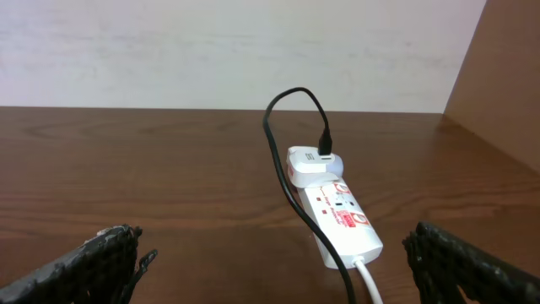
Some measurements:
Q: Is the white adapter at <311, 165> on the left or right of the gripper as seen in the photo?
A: Right
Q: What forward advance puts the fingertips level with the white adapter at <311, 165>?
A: About 240 millimetres
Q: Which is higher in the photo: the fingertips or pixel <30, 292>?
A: The fingertips
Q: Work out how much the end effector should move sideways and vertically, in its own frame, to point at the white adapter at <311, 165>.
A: 55 millimetres right, 91 millimetres down
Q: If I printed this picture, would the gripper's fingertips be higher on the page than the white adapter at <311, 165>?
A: No
